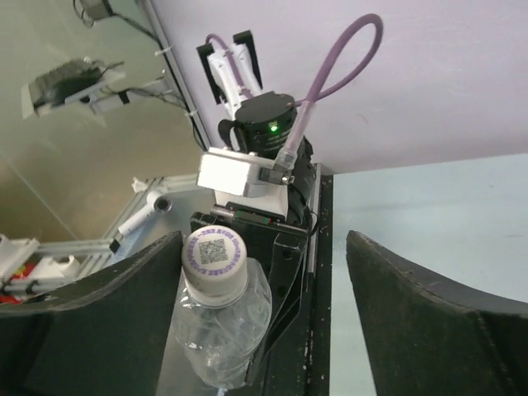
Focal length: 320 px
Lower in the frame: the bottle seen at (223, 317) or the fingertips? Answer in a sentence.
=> The bottle seen at (223, 317) is lower in the frame.
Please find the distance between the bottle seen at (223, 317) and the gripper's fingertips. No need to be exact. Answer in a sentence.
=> Measured at the fingertips, my distance to the bottle seen at (223, 317) is 5 centimetres.
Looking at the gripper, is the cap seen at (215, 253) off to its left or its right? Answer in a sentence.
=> Compared with the jaws, the cap seen at (215, 253) is off to the left.
